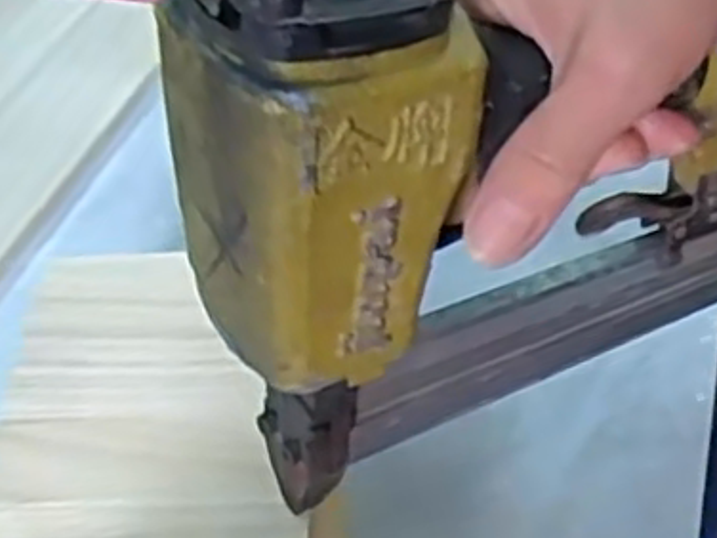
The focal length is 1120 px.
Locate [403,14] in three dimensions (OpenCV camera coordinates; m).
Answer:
(0.010, -0.053, 0.235)

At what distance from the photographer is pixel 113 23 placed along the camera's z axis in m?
0.664

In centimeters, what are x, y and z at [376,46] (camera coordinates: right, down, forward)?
(0.4, -4.6, 23.5)

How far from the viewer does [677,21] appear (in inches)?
10.39

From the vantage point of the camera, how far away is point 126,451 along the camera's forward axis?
14.58 inches

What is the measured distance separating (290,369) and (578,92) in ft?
0.316

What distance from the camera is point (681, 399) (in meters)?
0.438

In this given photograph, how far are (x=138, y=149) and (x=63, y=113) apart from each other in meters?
0.060

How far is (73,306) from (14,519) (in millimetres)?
89

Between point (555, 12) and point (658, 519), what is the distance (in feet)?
0.678

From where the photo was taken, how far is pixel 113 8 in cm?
67.7

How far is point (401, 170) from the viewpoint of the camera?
0.829ft

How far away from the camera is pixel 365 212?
253 millimetres

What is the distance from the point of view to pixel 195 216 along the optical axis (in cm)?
27.5

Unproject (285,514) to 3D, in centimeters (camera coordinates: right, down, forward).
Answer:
(-2.0, 7.3, 34.6)

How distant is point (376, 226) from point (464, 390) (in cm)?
10.2

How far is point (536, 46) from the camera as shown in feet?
0.926

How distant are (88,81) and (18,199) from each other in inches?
3.58
